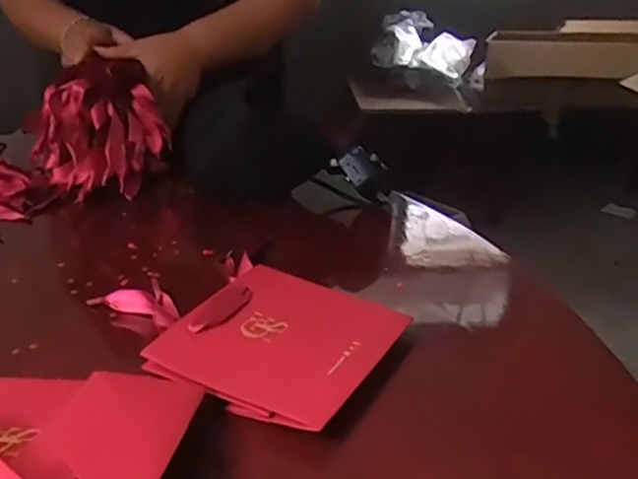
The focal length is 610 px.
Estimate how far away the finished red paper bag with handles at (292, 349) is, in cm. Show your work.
Endpoints: (141, 354), (410, 317)
True size ≈ 18.7 cm
Apparent size = √((410 − 141)² + (354 − 317)²) = 272 px
Depth = focal length × true size ÷ apparent size = 610 × 18.7 ÷ 272 = 41.9 cm
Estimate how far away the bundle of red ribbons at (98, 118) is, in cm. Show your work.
Endpoints: (92, 53), (92, 190)
True size ≈ 16.9 cm
Apparent size = 190 − 53 = 137 px
Depth = focal length × true size ÷ apparent size = 610 × 16.9 ÷ 137 = 75.2 cm
